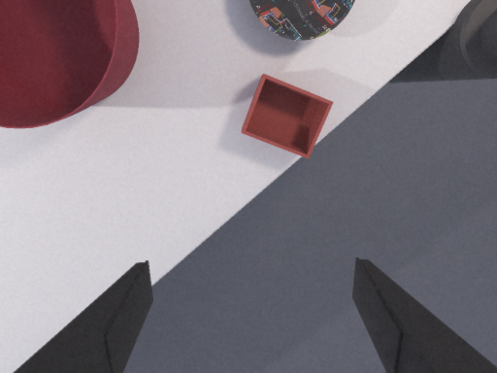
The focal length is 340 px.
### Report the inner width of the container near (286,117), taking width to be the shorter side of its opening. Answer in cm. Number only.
5.5

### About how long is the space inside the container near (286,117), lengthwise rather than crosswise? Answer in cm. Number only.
6.9

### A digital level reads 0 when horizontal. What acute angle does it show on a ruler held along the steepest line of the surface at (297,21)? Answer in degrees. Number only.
45

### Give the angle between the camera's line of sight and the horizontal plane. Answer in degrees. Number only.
74

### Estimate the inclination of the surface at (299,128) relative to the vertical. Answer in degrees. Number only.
90

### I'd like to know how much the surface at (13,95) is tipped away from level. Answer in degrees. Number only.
82

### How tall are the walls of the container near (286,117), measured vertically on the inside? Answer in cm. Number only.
3.9

